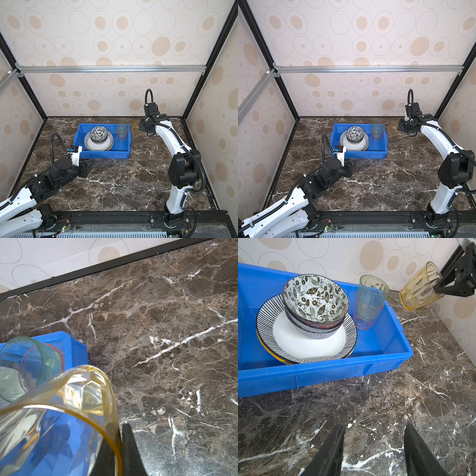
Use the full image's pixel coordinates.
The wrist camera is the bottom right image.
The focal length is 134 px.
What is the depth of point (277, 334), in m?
0.278
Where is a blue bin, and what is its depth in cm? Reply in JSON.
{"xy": [287, 380], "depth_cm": 23.1}
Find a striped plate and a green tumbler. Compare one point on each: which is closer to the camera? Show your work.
Striped plate: at (308, 345), depth: about 30.2 cm
Green tumbler: at (371, 293), depth: about 33.3 cm
Comparison: 30.2 < 33.3
Closer: striped plate
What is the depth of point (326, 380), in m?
0.301
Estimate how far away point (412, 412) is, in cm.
35.8
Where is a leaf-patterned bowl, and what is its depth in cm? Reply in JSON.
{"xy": [316, 297], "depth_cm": 30.1}
